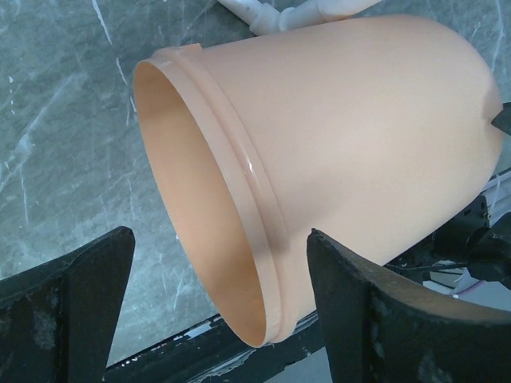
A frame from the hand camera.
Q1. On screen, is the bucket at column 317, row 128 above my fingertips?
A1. yes

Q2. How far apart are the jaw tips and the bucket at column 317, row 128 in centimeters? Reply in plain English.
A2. approx 8.7cm

